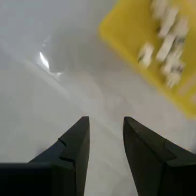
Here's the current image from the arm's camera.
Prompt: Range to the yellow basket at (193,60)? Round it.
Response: approx. 24 cm

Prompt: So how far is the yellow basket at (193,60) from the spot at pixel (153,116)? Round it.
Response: approx. 9 cm

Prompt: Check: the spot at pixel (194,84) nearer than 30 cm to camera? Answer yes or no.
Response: yes

